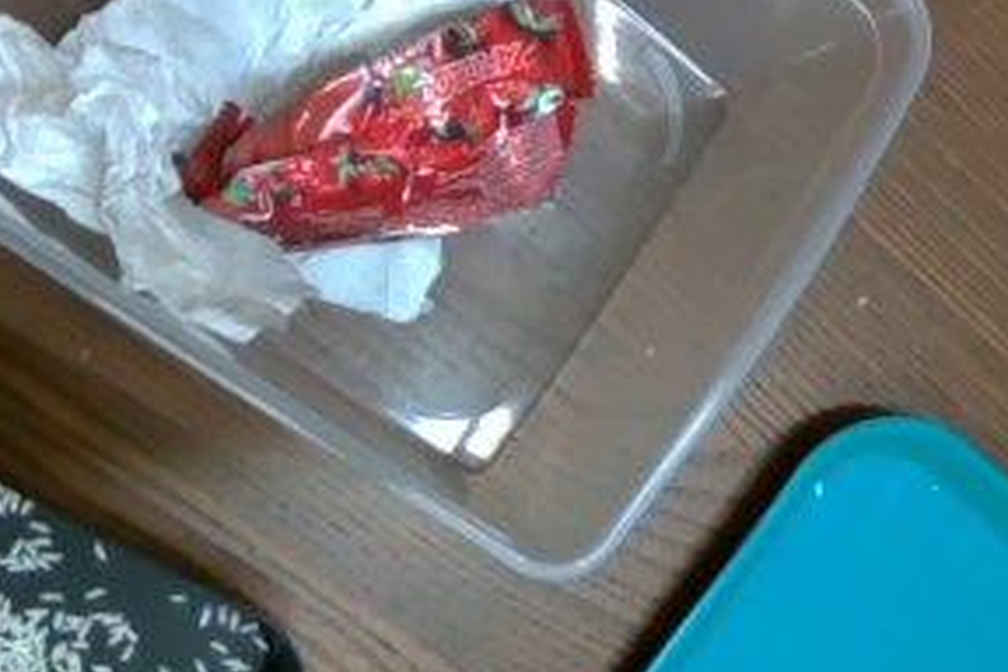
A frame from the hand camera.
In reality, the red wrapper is 4.8 cm wide.
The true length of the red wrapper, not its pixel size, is 11.4 cm.
